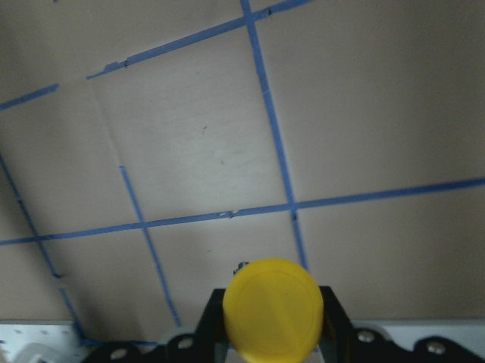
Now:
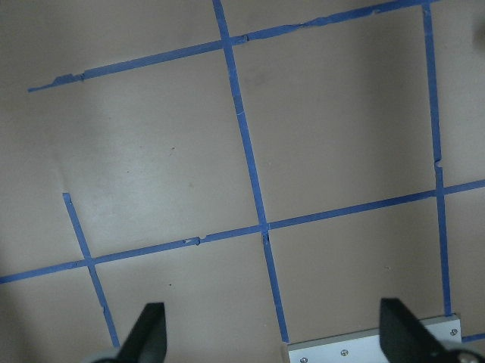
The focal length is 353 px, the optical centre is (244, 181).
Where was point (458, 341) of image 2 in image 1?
out of view
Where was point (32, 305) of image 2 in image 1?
out of view
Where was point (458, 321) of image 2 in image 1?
out of view
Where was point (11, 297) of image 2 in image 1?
out of view
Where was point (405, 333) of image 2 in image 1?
on the gripper
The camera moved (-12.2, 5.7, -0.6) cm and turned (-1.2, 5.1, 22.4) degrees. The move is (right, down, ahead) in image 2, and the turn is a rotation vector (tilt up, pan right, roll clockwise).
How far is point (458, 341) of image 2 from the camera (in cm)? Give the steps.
Same point in image 1: out of view, so can't triangulate
Depth: about 51.8 cm
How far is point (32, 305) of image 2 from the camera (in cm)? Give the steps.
Same point in image 1: out of view, so can't triangulate
Depth: about 50.8 cm
